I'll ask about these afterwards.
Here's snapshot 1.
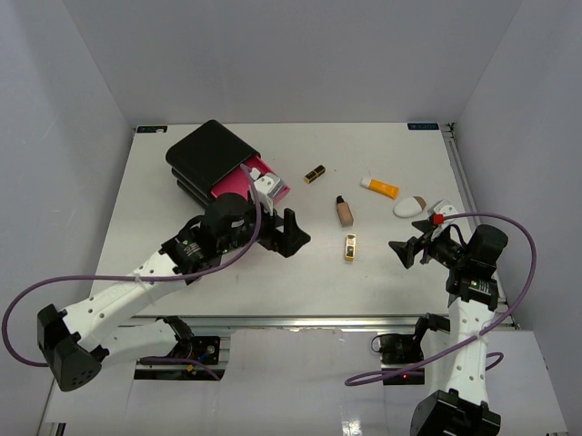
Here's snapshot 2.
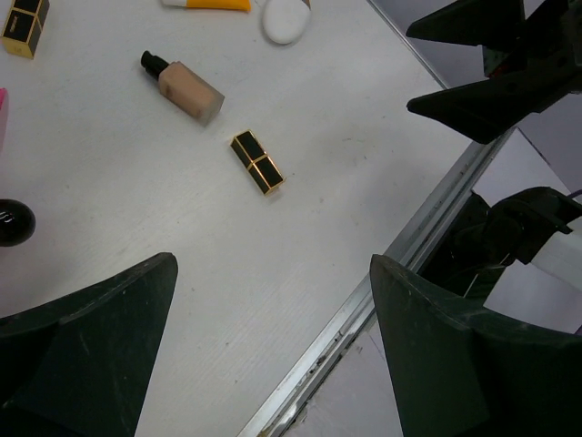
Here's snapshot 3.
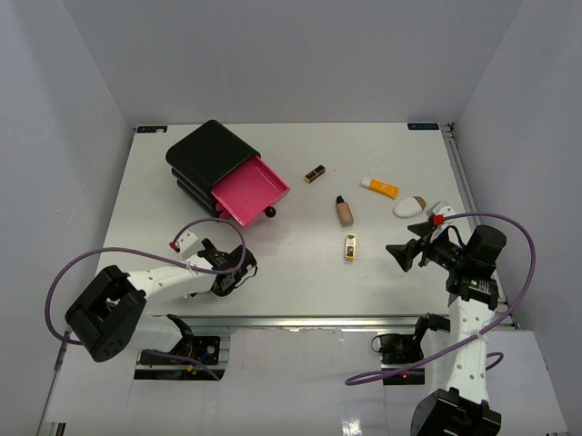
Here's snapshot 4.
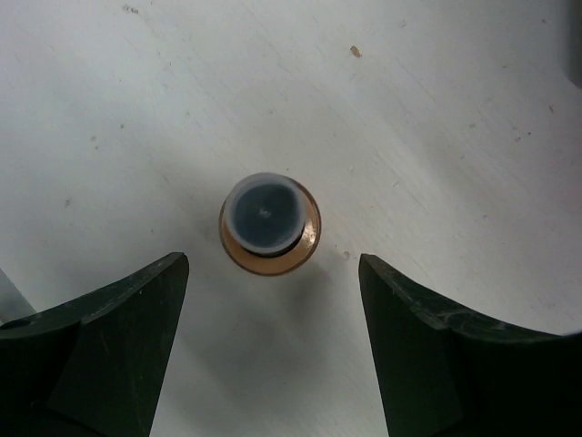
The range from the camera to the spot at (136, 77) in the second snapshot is 40.4 centimetres.
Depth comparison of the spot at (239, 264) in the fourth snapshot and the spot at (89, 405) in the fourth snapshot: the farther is the spot at (239, 264) in the fourth snapshot.
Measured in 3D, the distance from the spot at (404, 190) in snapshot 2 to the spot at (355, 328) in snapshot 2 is 20.9 centimetres.
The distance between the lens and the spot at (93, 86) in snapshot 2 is 38.4 centimetres.
